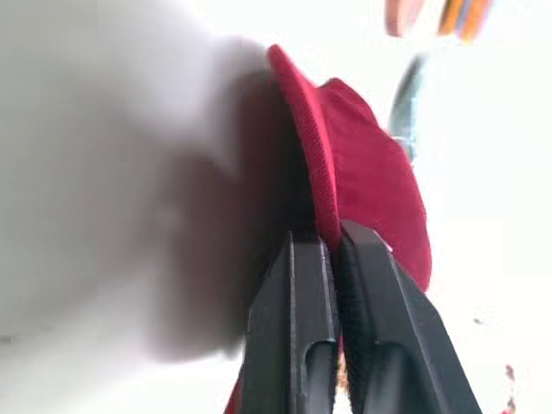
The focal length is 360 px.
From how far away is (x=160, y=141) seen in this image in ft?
0.270

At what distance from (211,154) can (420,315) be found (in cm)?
6.3

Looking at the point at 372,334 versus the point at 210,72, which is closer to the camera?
the point at 372,334

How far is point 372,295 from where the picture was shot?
6.4cm

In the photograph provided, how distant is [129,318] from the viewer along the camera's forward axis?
81 millimetres

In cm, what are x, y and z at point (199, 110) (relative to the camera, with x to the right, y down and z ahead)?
(-2.0, -2.5, 9.2)

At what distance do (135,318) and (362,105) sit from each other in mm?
132

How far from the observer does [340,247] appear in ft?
0.256

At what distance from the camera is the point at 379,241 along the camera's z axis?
0.251 ft

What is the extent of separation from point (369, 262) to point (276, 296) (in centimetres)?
2.0

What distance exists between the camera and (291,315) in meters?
0.061

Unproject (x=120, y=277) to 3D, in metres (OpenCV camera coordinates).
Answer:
(-0.034, 0.016, 0.077)

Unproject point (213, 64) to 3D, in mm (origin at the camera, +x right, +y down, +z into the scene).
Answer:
(-17, -38, 94)

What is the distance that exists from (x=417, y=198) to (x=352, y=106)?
4.8cm

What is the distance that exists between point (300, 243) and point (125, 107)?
47 mm

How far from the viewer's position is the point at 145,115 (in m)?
0.078

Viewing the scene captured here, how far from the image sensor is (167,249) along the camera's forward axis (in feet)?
0.278

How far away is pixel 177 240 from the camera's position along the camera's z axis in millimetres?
87
